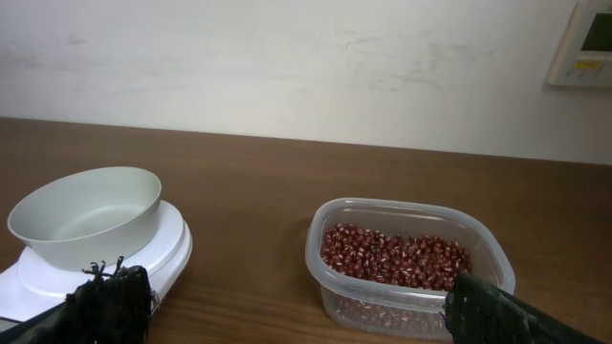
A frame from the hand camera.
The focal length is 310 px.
(1) In the image, to point at the scale at column 36, row 285, up or down for the end effector?
Solution: down
(2) What's the lateral misalignment of the scale at column 36, row 285 relative to the jaws in mm? Just the number. Use signs: + is left.
Solution: 228
(3) What's the along-axis gap between the gripper tips and the scale at column 36, row 285 in mm? Just the number.
Solution: 125
